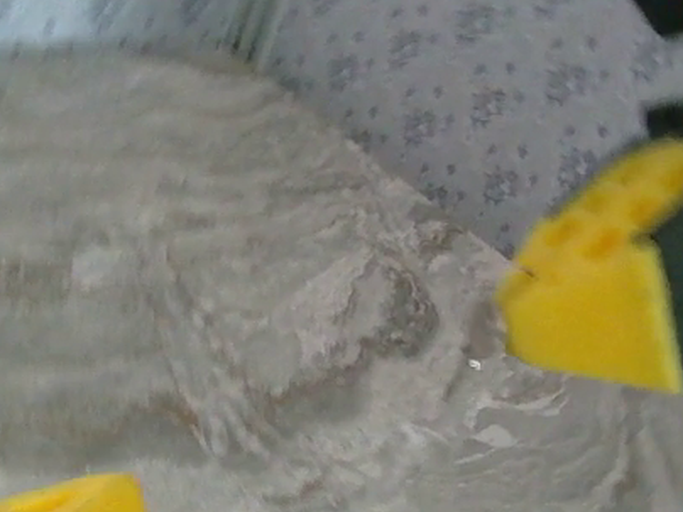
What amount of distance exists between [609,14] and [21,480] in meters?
0.548

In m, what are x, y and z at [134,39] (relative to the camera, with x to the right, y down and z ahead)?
(-0.212, -0.223, 0.701)

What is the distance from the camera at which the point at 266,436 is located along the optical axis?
1.288 ft

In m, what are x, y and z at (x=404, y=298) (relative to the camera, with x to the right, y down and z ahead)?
(0.053, 0.035, 0.552)

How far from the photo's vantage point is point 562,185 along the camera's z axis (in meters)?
0.625

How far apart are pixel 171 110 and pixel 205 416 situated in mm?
339

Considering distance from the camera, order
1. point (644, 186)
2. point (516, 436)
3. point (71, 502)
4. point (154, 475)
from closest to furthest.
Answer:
point (71, 502) → point (644, 186) → point (154, 475) → point (516, 436)

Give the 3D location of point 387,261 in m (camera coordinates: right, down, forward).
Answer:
(0.042, 0.005, 0.585)

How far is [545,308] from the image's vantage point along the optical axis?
0.434ft

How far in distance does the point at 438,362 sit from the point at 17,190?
1.057 feet

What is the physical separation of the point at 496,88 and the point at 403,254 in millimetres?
188

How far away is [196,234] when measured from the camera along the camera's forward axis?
508mm

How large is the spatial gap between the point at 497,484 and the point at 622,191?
335 mm

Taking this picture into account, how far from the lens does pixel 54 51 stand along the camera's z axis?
618 mm

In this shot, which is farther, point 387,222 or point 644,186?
point 387,222

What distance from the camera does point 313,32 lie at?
2.385ft

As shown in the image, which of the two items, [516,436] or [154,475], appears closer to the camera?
[154,475]

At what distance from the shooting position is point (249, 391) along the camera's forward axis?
41.3 cm

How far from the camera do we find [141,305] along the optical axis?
432 mm

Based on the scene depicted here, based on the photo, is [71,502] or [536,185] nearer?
[71,502]

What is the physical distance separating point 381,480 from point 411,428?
0.053 metres

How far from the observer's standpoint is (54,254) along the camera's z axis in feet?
1.428

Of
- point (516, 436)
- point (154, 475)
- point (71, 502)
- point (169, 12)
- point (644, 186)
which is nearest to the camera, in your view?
point (71, 502)
